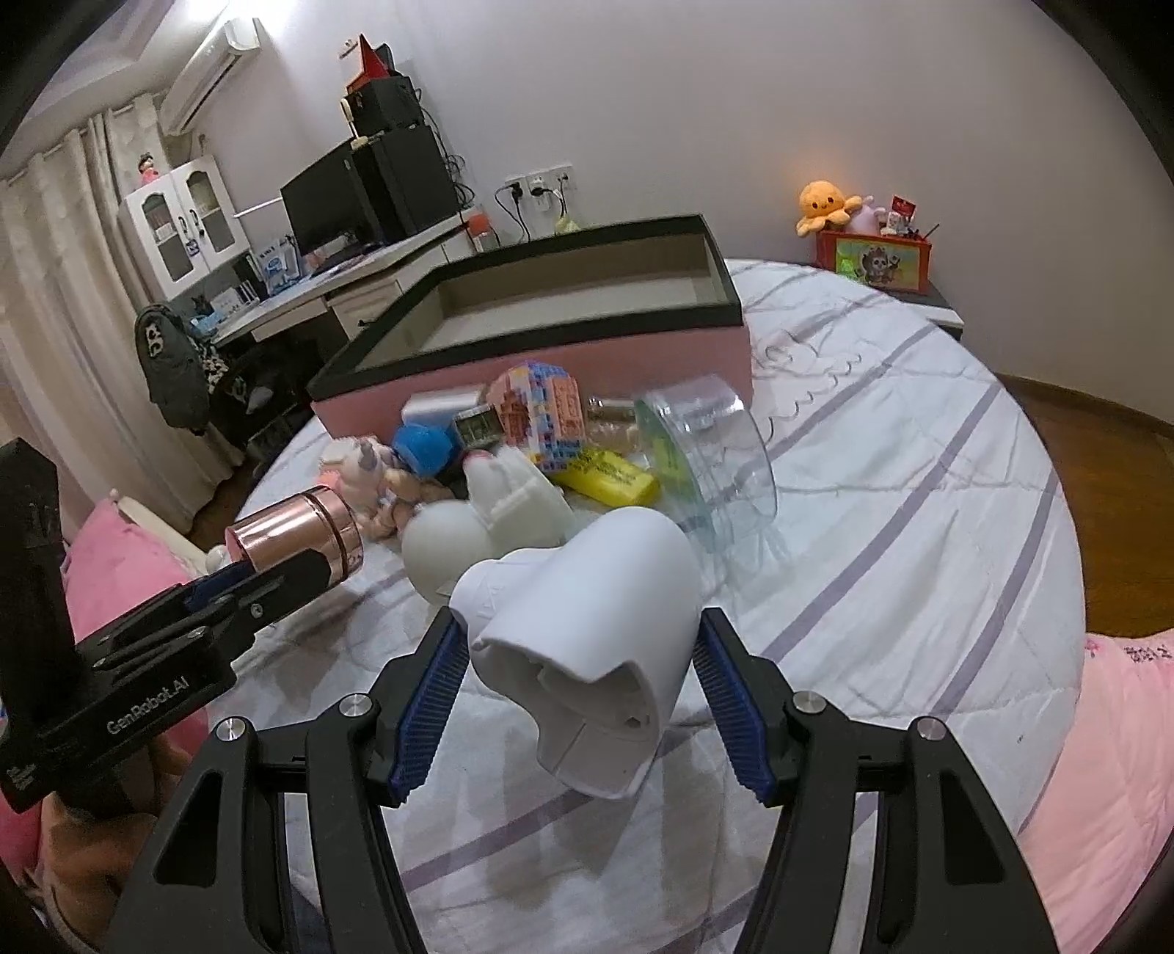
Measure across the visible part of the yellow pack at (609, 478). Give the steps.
Physical span: about 2.5 cm
Opposite edges: (598, 503), (620, 455)
Span in pixels = sqrt((620 - 598)^2 + (503 - 455)^2) = 53 px
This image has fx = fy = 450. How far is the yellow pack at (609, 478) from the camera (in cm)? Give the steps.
Distance from the camera = focal length * physical span / span in pixels = 450 * 2.5 / 53 = 21.2 cm
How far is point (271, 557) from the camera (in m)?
0.144
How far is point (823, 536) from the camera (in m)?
0.156
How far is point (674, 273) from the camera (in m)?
0.373
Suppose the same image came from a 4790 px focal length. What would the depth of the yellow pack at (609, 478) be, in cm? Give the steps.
Distance from the camera = focal length * physical span / span in pixels = 4790 * 2.5 / 53 = 225.9 cm
